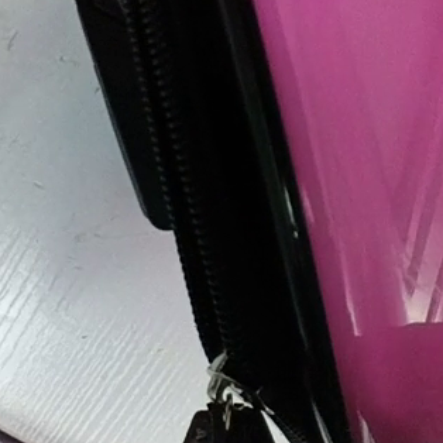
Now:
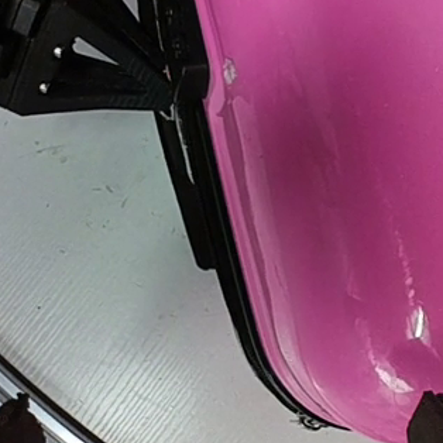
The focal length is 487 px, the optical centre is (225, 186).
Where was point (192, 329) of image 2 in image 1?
[129, 255]
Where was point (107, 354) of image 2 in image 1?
out of view
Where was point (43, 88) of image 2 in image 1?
out of view
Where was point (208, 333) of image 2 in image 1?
[155, 260]
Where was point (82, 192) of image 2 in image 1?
out of view
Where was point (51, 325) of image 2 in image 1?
out of view
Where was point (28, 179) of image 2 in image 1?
out of view
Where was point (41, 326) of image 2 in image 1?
out of view
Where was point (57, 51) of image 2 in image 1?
out of view
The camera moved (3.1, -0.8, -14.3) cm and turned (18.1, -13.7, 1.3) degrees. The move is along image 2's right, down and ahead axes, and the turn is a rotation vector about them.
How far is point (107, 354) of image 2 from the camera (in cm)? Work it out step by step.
In image 1: out of view, so can't triangulate
Estimated depth: about 32.3 cm
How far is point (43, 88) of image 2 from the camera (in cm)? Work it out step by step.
In image 1: out of view, so can't triangulate
Estimated depth: about 21.0 cm
